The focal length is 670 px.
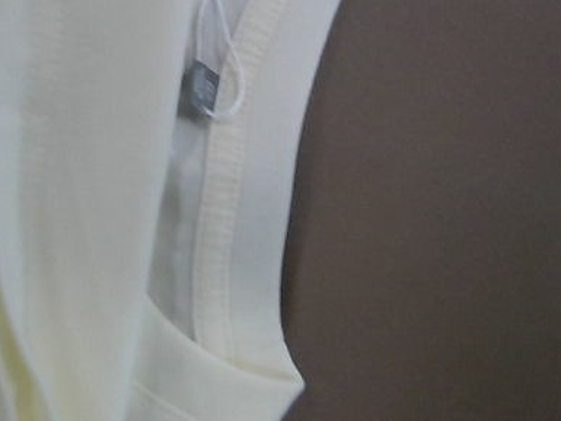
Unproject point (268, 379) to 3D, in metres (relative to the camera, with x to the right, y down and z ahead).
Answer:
(-0.004, 0.052, 0.212)

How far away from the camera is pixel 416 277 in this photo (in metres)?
0.23

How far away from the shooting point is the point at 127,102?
18.9cm

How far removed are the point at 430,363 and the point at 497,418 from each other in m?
0.04

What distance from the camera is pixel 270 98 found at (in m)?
0.21

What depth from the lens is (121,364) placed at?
197 mm

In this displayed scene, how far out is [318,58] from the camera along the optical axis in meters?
0.21

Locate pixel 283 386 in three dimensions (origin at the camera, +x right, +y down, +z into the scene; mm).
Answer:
(1, 55, 213)

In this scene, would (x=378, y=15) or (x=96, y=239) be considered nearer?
(x=96, y=239)

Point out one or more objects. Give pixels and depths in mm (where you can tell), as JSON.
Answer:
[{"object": "small label", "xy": [204, 88], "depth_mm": 203}, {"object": "ribbed neck band", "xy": [254, 114]}]

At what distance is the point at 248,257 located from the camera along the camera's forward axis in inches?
8.26

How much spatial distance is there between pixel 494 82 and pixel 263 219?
10.0cm

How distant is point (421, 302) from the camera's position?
0.23 meters

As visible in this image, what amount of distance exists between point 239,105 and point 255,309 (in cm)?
6.4

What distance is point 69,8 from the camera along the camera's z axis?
185 mm
